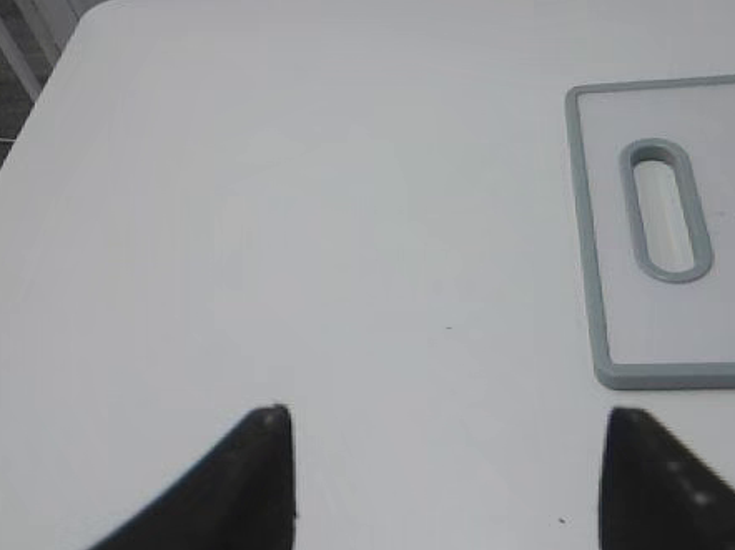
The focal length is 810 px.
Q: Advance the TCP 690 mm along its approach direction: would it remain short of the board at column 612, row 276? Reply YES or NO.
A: NO.
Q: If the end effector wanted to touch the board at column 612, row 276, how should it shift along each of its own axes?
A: 92 mm to the right, then 93 mm down, then 302 mm forward.
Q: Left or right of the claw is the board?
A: Right.
